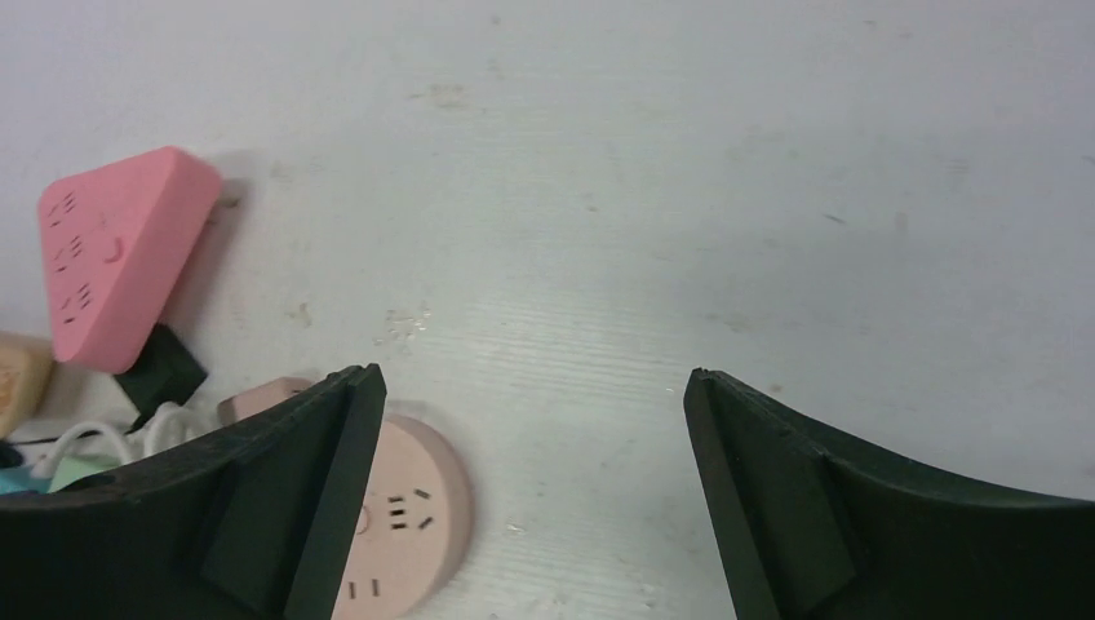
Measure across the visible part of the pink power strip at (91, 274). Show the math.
Actual span: about 12.5 cm
Opposite edges: (54, 351), (152, 151)
Apparent span = sqrt((152 - 54)^2 + (351 - 151)^2) = 223 px
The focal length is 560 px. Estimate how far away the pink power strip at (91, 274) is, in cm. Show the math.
Depth = focal length * actual span / apparent span = 560 * 12.5 / 223 = 31.4 cm
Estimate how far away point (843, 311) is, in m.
0.27
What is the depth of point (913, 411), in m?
0.26
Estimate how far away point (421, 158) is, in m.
0.34
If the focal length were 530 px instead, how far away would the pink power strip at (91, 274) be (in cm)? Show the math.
Depth = focal length * actual span / apparent span = 530 * 12.5 / 223 = 29.7 cm
